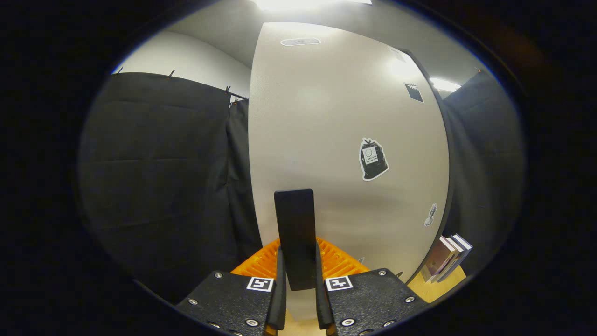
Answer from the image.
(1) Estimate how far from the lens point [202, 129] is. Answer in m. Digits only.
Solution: 0.850
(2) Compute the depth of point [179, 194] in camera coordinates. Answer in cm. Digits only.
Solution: 65.3
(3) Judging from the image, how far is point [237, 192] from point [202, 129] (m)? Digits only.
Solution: 0.568
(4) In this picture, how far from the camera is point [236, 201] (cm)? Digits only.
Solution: 93.0
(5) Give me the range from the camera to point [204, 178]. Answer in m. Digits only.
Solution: 0.829
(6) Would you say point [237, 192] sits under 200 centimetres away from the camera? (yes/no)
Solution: Yes.
